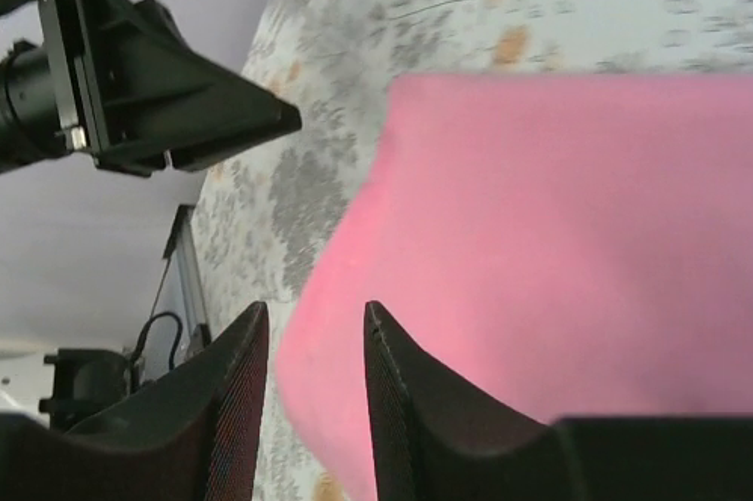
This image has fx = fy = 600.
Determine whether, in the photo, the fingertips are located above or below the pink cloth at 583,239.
Below.
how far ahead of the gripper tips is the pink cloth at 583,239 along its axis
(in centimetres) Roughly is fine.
Roughly 6 centimetres.
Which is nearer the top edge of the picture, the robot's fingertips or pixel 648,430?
The robot's fingertips.
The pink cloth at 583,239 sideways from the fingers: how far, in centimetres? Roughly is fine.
Right 10 centimetres.
